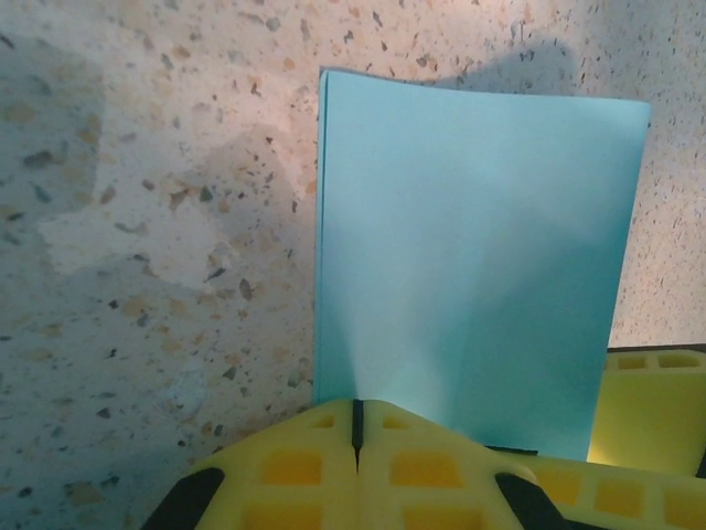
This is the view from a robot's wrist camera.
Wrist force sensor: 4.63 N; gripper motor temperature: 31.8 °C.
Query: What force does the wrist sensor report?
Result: 4.63 N.
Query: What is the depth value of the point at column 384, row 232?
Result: 8.7 cm
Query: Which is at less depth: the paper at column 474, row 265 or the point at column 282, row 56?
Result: The point at column 282, row 56
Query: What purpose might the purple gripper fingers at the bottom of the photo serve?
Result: Gripping objects, but they are yellow.
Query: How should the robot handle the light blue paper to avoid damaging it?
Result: Grip an edge gently, without creasing it.
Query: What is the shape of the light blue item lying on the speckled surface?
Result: Roughly rectangular.
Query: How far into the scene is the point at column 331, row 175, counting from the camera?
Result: 7.8 cm
